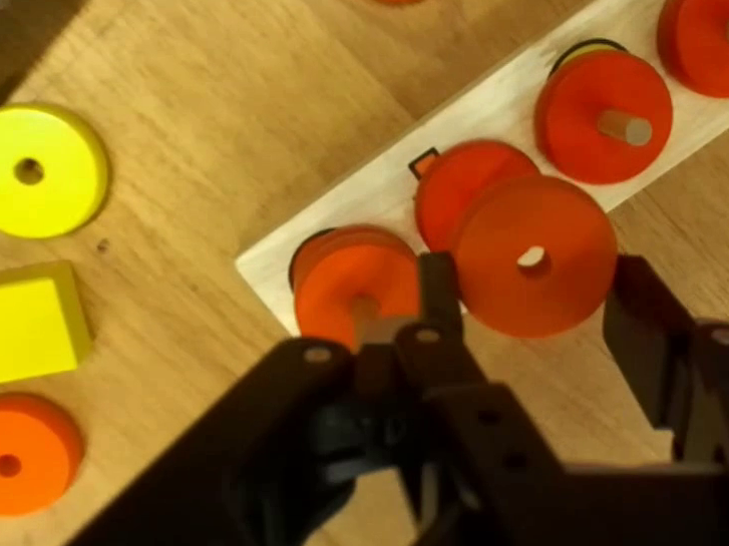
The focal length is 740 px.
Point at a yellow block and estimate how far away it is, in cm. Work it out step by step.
Pixel: (12, 333)
Edge pixels: (1, 271), (22, 380)
Span in pixels = √((22 − 1)² + (380 − 271)²) = 111 px
Physical span ≈ 3.1 cm
Distance from the camera = focal length × physical span ÷ span in pixels = 740 × 3.1 ÷ 111 = 20.7 cm
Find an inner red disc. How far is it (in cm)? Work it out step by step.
Pixel: (579, 118)
Edge pixels: (546, 81), (660, 152)
Span in pixels = √((660 − 546)² + (152 − 81)²) = 134 px
Physical span ≈ 3.7 cm
Distance from the camera = focal length × physical span ÷ span in pixels = 740 × 3.7 ÷ 134 = 20.4 cm
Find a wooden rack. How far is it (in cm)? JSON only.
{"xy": [507, 99], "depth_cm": 20.4}
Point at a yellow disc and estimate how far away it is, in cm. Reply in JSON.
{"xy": [51, 186], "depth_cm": 19.8}
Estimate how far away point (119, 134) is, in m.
0.206
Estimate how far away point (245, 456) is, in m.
0.094
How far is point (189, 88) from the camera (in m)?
0.205
